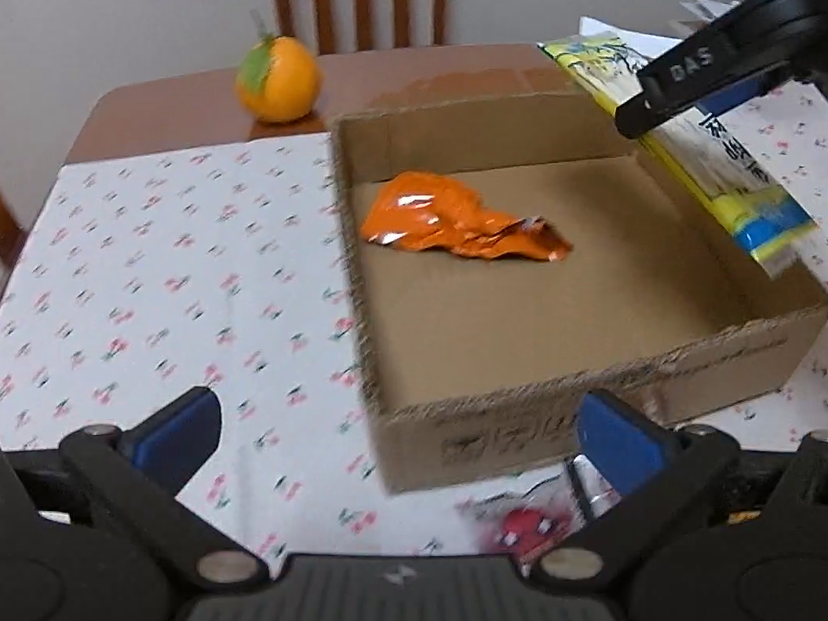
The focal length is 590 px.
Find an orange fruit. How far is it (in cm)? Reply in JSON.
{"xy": [278, 77], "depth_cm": 50.0}
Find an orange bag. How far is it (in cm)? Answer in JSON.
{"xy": [417, 212], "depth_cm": 38.9}
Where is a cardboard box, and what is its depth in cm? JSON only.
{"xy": [478, 357], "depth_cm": 32.0}
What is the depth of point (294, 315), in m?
0.366
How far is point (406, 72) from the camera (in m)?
0.615
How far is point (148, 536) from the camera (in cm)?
6.4
